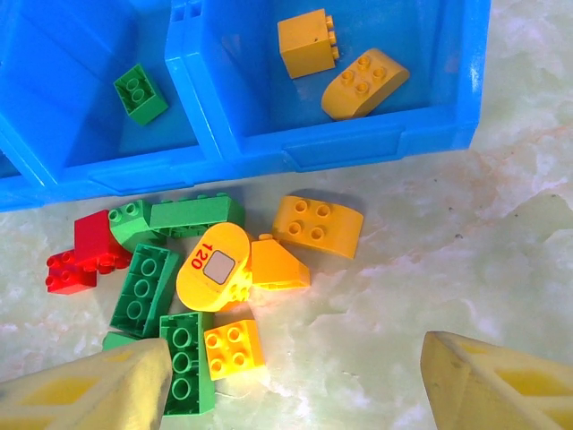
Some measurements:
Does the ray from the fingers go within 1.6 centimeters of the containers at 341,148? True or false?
False.

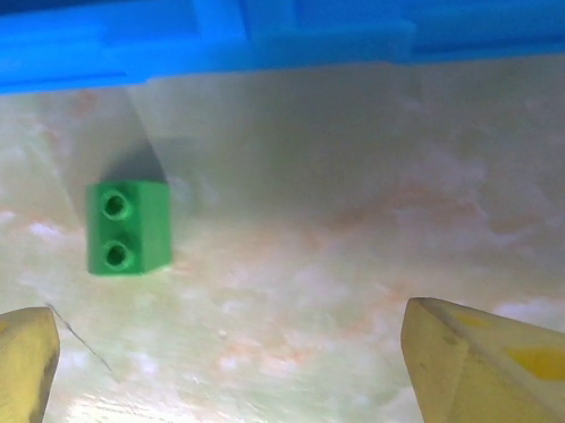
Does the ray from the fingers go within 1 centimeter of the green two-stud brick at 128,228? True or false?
False.

